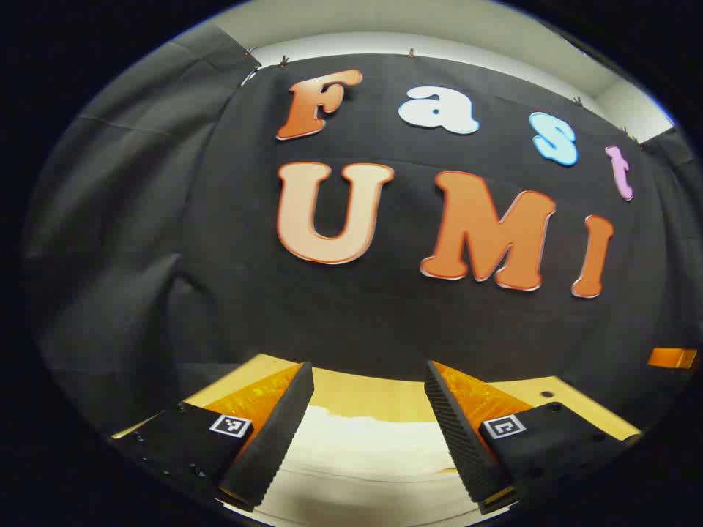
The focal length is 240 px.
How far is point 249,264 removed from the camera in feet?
2.25

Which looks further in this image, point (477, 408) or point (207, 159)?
point (207, 159)

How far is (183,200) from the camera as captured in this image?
22.76 inches

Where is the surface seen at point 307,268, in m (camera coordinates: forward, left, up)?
(0.648, 0.123, -0.017)

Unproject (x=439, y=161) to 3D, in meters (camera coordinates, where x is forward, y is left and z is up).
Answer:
(0.563, -0.239, 0.326)

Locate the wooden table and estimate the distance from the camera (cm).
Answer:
(371, 395), 52.7 cm

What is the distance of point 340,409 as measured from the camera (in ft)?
1.49

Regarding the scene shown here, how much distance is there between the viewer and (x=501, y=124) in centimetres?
50.7

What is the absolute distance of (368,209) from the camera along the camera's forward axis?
1.973 feet

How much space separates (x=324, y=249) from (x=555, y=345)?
817mm

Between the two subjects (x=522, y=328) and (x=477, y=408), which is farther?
(x=522, y=328)

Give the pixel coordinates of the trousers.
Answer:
[371,447]

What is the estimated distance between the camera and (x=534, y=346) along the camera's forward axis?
20.36 inches

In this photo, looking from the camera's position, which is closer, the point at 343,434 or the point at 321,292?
the point at 343,434

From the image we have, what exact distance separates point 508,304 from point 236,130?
3.533 ft

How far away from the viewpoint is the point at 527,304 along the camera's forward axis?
52.2 cm

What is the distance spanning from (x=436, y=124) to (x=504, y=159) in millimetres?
235

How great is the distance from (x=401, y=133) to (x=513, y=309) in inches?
26.17

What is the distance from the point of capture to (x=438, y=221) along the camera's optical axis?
574 mm
